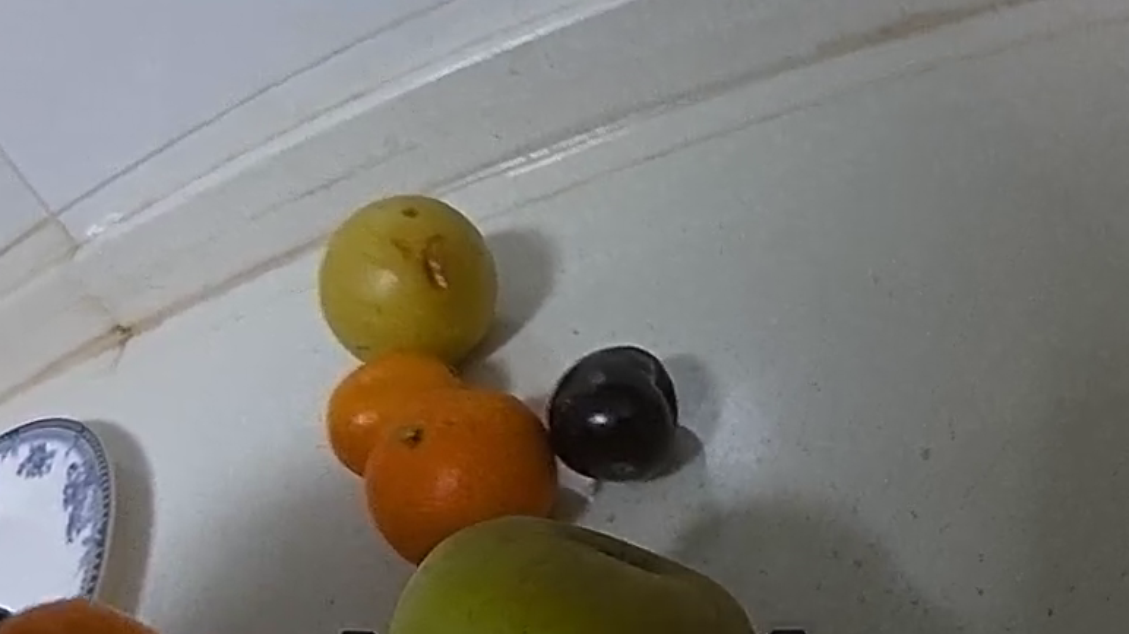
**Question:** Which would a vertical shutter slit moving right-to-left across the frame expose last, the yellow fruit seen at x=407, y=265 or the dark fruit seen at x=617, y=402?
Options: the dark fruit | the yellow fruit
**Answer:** the yellow fruit

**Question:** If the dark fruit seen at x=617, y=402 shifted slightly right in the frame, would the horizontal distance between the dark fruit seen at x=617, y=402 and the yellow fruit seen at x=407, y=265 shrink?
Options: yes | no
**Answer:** no

